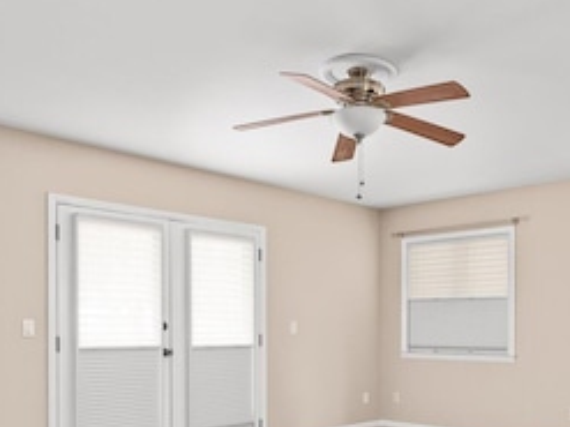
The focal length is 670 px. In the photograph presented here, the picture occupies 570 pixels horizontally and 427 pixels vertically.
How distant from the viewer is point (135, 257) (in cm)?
595

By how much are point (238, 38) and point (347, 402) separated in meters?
4.96

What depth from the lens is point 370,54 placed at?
12.0 feet

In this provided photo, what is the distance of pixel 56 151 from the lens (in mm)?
5650

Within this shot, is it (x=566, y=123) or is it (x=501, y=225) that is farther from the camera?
(x=501, y=225)

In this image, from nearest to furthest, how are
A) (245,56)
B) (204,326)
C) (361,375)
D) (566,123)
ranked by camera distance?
1. (245,56)
2. (566,123)
3. (204,326)
4. (361,375)

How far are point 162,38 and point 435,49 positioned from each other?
4.51 ft

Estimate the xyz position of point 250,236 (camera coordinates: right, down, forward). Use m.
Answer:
(-0.30, 0.26, 6.77)

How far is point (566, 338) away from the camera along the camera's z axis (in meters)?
6.03

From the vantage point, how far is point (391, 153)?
5.56 meters

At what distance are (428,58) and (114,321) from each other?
11.3 feet

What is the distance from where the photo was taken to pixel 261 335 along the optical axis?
6725 mm

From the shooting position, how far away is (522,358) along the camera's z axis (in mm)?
6381

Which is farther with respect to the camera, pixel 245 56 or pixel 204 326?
pixel 204 326

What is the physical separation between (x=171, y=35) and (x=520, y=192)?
170 inches

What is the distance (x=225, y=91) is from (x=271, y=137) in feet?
3.26

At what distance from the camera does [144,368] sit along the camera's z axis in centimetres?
583

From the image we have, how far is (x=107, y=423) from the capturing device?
555cm

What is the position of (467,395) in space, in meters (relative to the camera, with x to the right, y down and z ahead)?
(1.98, 1.98, 6.84)

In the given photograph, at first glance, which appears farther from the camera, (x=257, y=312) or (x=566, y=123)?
(x=257, y=312)

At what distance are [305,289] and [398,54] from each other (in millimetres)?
3985

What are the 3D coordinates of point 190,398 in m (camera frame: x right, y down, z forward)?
(-0.84, 1.70, 6.11)

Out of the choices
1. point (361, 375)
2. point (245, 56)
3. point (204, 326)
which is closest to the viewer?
point (245, 56)
